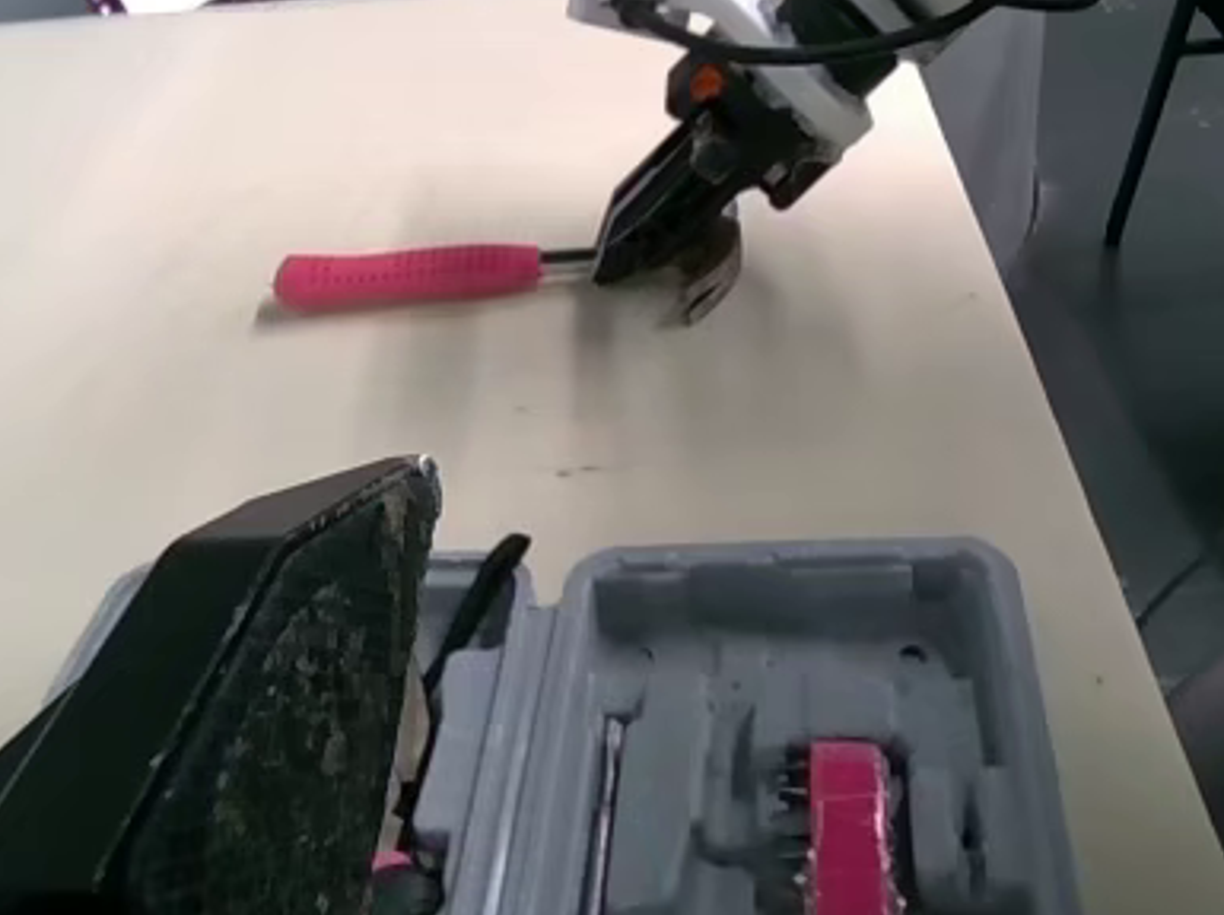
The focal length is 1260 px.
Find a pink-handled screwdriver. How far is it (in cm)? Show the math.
Location: (481, 271)
Opposite edges: (274, 286), (550, 269)
Size in pixels = √((550 - 274)² + (286 - 269)²) = 277 px
True size ≈ 10.3 cm
Depth = focal length × true size / size in pixels = 1260 × 10.3 / 277 = 46.9 cm
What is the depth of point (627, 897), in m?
0.26
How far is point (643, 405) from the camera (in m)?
0.40
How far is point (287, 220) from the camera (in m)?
0.51
